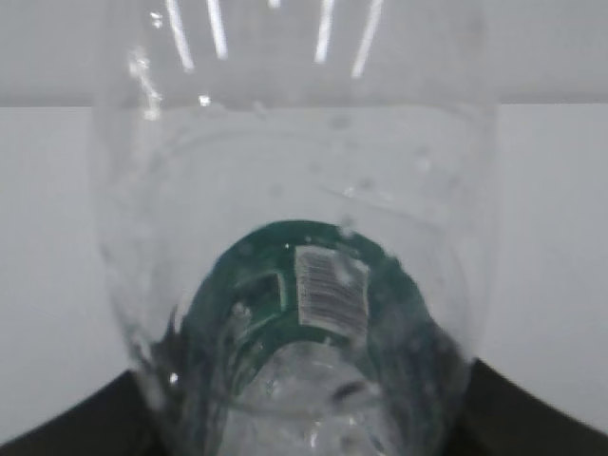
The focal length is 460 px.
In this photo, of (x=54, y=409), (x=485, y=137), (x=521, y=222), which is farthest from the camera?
(x=485, y=137)

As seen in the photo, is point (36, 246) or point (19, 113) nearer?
point (36, 246)

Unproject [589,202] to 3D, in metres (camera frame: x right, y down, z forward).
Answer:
(0.156, -0.005, 0.259)

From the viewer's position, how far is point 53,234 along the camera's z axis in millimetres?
268

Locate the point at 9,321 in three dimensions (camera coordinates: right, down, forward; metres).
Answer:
(-0.137, 0.051, 0.217)

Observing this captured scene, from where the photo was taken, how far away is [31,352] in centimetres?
20.2

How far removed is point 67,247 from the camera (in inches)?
10.13

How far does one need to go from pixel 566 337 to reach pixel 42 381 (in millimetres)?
213

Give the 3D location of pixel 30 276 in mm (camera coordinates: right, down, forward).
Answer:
(-141, 34, 240)

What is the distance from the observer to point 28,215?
0.284m

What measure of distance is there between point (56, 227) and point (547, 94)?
1.216ft

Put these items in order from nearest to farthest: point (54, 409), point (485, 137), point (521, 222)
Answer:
point (54, 409)
point (521, 222)
point (485, 137)

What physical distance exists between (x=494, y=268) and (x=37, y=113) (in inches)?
15.07

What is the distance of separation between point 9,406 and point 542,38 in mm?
398

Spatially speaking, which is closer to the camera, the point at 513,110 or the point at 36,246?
the point at 36,246

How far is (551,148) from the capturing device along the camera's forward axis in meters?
0.307

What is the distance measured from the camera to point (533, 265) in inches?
8.83

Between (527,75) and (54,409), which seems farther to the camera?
(527,75)

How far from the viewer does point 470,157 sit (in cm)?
31.4

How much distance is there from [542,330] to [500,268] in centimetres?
3.7

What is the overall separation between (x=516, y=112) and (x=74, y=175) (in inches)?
12.59

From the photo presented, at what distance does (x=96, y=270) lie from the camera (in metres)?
0.241

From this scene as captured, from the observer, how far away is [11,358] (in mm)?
200
